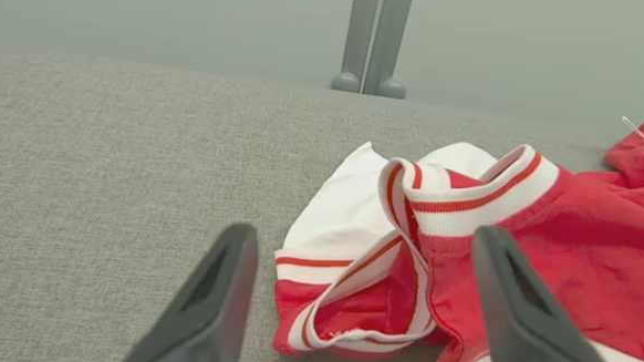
Prompt: How far away from the viewer does pixel <111, 300> sit? Use inches. Format: JSON
Response: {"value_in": 9.0}

Prompt: What's the 3D distance pixel <180, 228> to pixel <111, 300>? Use inches. Format: JSON
Response: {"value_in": 2.1}

Prompt: depth from camera for pixel <54, 6>
Use inches. Format: JSON
Response: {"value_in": 27.4}

